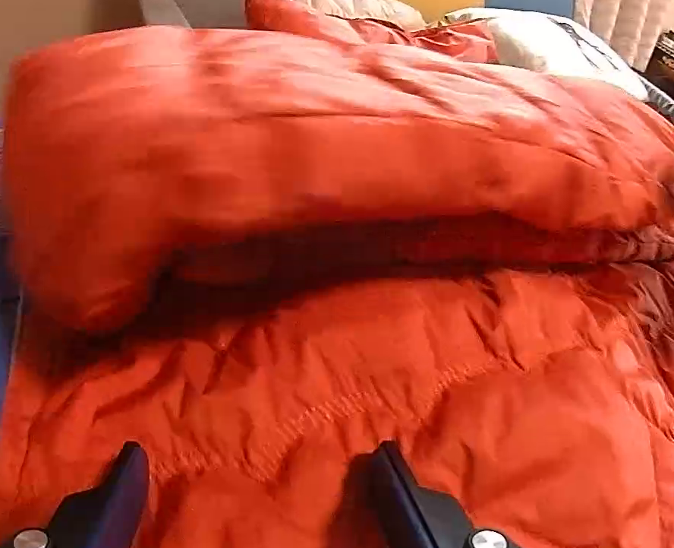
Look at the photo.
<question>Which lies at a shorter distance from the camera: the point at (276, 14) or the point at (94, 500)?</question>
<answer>point at (94, 500)</answer>
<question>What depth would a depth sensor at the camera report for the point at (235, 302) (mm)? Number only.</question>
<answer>163</answer>
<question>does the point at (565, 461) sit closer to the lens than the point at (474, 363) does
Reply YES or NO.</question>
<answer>YES.</answer>
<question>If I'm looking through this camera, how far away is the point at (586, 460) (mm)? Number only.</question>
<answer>130</answer>
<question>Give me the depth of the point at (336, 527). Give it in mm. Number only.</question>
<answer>112</answer>
